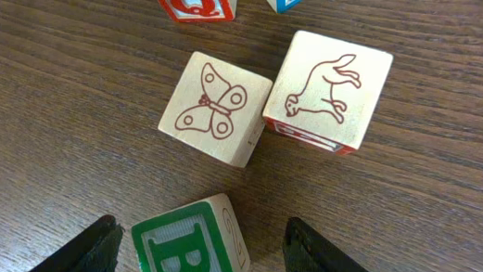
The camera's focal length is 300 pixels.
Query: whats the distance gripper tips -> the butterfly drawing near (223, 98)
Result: 4.3 cm
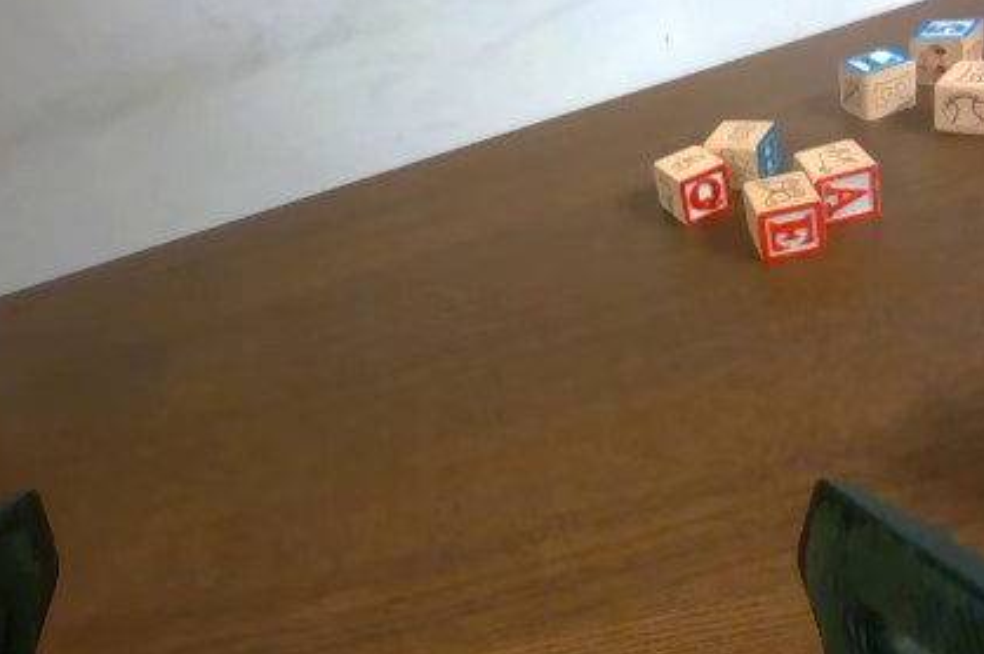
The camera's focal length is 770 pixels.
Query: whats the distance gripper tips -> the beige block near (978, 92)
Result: 43.0 cm
